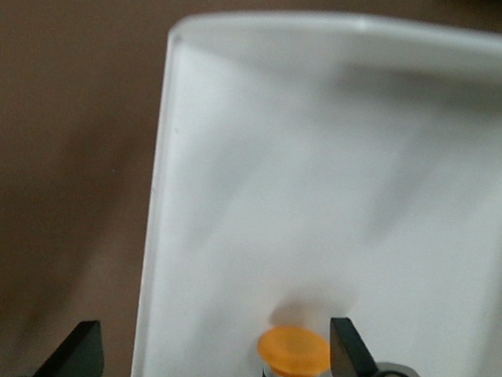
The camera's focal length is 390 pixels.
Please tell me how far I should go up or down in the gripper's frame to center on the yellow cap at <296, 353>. down by 3.5 cm
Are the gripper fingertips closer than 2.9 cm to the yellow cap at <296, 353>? no
